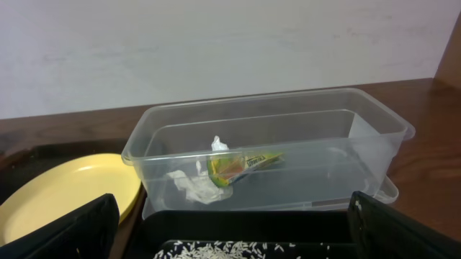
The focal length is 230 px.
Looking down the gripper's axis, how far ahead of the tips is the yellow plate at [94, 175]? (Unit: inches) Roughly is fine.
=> 9 in
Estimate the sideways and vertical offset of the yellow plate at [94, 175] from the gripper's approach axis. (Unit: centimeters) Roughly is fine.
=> left by 22 cm, then down by 16 cm
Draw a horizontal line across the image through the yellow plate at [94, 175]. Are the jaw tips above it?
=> no
